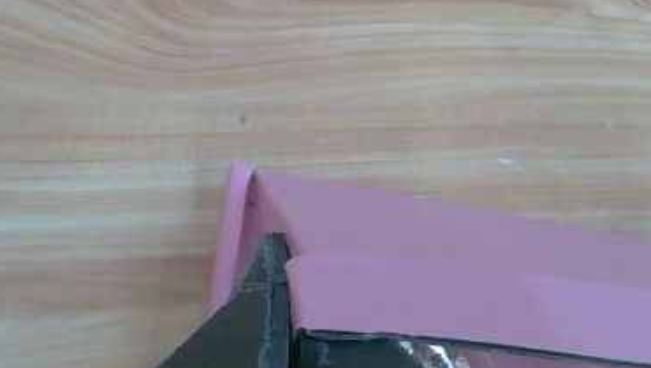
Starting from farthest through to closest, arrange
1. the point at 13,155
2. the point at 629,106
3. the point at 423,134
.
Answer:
the point at 629,106
the point at 423,134
the point at 13,155

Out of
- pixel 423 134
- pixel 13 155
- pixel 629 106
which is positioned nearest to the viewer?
pixel 13 155

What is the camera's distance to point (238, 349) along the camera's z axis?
9.1 centimetres

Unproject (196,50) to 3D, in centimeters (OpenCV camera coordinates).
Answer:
(-3.9, -4.0, 22.5)

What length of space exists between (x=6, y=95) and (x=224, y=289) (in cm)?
8.0

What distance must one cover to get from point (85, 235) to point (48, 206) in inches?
0.49

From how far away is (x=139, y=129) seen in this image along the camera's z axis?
0.700 ft

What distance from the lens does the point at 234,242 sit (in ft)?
0.69

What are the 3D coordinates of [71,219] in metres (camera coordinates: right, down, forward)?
(-0.068, 0.009, 0.201)

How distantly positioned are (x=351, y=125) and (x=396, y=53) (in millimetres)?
31

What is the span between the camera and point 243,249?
0.687 ft

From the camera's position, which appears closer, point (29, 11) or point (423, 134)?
point (29, 11)

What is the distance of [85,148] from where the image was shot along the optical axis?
208mm

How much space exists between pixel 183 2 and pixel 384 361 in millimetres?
166

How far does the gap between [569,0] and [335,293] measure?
19.3 centimetres

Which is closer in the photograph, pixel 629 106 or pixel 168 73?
pixel 168 73

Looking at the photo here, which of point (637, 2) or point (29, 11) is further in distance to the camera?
point (637, 2)

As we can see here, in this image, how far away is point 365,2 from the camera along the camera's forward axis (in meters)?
0.24

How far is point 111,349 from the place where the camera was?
19.5 cm

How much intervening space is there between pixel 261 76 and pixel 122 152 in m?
0.05

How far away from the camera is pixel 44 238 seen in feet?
0.65

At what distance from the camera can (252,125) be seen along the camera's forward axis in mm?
223

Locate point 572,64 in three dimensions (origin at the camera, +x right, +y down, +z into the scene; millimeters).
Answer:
(83, -41, 259)
